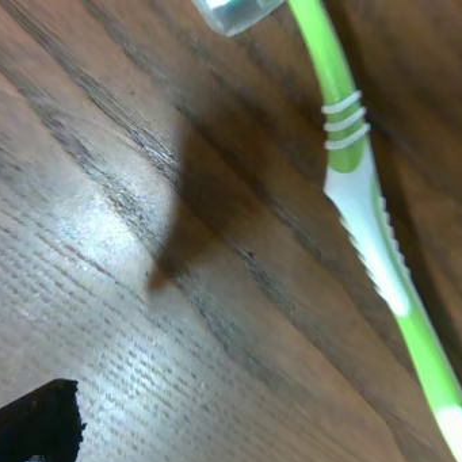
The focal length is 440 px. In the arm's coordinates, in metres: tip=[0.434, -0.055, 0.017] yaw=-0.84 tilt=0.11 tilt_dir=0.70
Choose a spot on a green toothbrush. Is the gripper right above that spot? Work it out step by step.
Green toothbrush: pixel (354, 194)
Where the gripper would land: (278, 335)
Gap right in the picture ≈ 0.017 m
Gap up in the picture ≈ 0.041 m
Picture right, in the arm's axes = (cos(yaw), sin(yaw)) = (cos(-0.84), sin(-0.84)) = (0.667, -0.745)
Picture up, in the arm's axes = (-sin(yaw), cos(yaw)) = (0.745, 0.667)
Move = gap right * picture right + gap up * picture up = 0.017 * (0.667, -0.745) + 0.041 * (0.745, 0.667) = (0.042, 0.015) m
New position = tip + move = (0.434, -0.055) + (0.042, 0.015) = (0.476, -0.040) m
Length of the move = sqrt(0.042^2 + 0.015^2) = 0.045 m
Lined up (within 0.02 m)? 0.045 >= 0.02, so no
